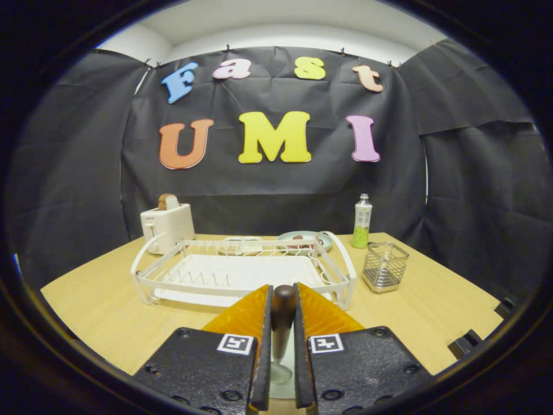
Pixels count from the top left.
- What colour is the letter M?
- The letter M is yellow.
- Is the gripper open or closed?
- The gripper is closed around an object with a dark handle.
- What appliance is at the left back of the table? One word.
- Toaster
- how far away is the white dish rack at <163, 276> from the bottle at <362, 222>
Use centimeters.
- approximately 63.6 cm
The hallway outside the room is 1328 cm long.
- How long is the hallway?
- The hallway is 1328 cm long.
